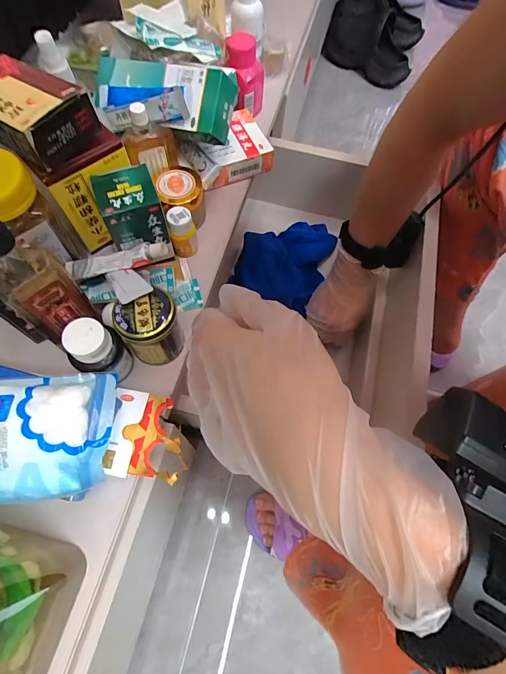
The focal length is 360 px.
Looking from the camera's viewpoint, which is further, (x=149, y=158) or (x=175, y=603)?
(x=175, y=603)

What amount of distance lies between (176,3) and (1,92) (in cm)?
23.1

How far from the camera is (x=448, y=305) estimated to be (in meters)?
0.559

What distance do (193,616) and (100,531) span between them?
1.238 feet

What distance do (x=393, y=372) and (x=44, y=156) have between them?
17.01 inches

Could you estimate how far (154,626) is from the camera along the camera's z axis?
0.537 meters

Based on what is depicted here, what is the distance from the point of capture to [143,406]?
314 mm

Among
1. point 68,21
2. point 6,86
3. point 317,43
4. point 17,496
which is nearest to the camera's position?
point 17,496

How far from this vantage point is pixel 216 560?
0.588m

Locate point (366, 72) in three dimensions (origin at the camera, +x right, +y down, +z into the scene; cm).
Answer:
(33.3, -77.5, 105.1)

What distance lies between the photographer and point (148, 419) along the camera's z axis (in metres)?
0.314

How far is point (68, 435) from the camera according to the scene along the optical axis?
0.262 metres

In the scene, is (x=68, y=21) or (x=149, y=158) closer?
(x=149, y=158)

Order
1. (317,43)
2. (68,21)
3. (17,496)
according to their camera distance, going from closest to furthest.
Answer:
1. (17,496)
2. (68,21)
3. (317,43)

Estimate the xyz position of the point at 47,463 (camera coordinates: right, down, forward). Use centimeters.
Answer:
(-14.4, 8.9, 25.0)

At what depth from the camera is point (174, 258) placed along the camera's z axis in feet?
1.259

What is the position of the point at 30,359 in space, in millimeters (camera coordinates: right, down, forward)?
(-213, 22, 343)

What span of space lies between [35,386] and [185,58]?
358mm

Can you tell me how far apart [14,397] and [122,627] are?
14.58 inches

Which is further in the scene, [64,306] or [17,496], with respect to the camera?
[64,306]

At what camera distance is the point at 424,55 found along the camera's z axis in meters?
1.154

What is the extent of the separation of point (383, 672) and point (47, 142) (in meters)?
0.396

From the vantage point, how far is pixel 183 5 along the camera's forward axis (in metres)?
0.385
